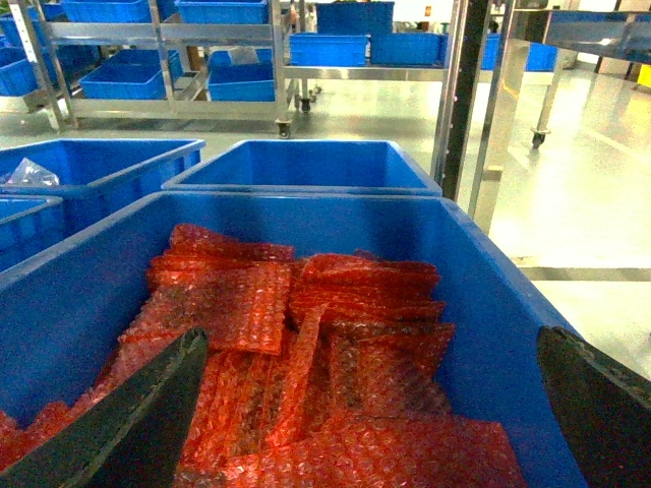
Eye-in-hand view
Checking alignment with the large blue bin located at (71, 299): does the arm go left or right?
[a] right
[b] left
b
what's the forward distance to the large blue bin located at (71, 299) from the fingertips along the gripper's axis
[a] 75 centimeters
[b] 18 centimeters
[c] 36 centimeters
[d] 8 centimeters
b
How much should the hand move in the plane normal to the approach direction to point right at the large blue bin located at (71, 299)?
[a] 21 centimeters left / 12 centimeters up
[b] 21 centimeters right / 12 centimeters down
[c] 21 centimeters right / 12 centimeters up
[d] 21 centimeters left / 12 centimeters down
d
